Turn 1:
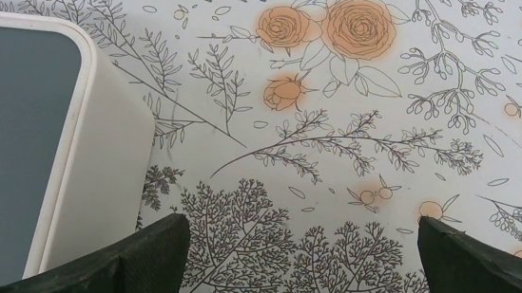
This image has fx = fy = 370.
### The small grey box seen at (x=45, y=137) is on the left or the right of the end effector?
left

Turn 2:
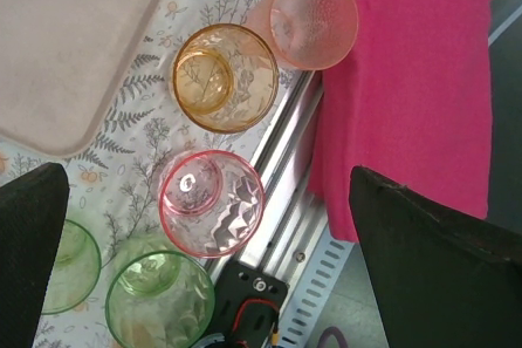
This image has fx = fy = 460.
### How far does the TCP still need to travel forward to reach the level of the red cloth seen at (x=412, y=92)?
about 8.5 inches

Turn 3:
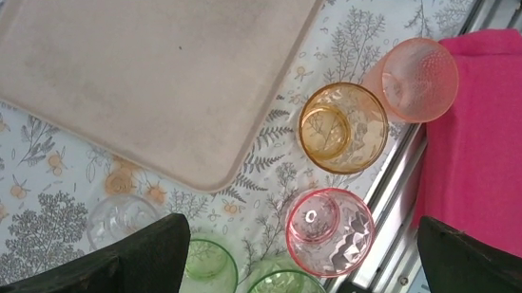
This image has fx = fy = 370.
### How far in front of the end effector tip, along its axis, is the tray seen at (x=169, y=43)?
about 10.8 inches

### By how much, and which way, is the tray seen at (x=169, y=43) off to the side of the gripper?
5.5 inches left

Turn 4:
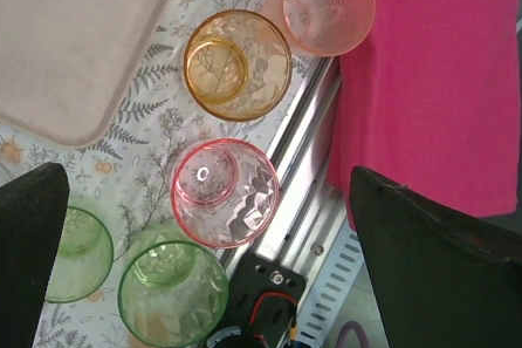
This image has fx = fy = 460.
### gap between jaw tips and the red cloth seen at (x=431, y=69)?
about 13.5 inches

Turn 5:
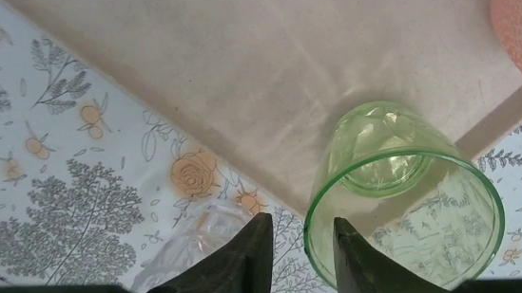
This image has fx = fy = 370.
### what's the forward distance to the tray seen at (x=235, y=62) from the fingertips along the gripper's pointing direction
about 3.3 inches

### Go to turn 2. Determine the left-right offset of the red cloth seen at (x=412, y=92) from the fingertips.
7.7 inches right

